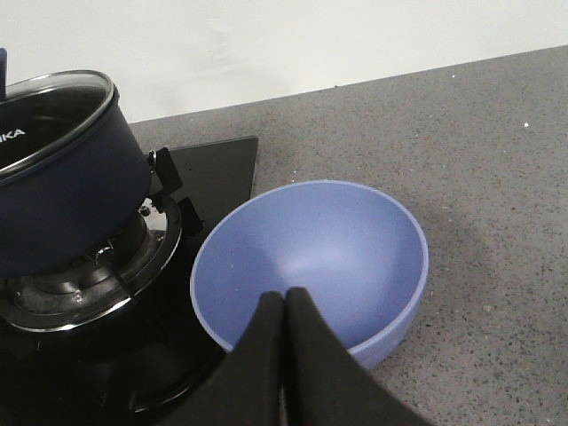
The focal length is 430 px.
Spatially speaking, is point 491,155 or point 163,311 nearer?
point 163,311

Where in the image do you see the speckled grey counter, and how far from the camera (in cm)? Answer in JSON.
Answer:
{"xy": [498, 160], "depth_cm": 41.8}

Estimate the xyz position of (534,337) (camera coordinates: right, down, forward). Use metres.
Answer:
(0.158, 0.086, 0.280)

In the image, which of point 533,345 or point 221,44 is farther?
point 221,44

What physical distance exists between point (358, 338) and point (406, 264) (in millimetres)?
60

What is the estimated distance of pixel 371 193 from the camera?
312 millimetres

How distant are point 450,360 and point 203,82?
0.470 meters

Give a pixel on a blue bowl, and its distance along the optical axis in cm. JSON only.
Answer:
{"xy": [354, 240], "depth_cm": 34.6}

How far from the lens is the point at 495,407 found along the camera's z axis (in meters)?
0.253

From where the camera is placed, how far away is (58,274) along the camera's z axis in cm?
36.5

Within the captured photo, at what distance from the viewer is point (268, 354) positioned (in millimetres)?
81

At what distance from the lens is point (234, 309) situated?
30.3 centimetres

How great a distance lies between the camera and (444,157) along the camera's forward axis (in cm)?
43.8

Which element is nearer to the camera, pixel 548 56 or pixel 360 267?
pixel 360 267

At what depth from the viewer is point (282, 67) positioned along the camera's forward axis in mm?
585

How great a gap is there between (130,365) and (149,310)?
0.159ft

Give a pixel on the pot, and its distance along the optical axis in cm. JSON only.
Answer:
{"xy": [62, 178], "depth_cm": 29.5}

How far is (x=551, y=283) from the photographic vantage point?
0.307 m

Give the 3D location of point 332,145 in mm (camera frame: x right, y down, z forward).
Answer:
(51, -66, 495)

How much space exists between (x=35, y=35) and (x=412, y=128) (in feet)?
1.585
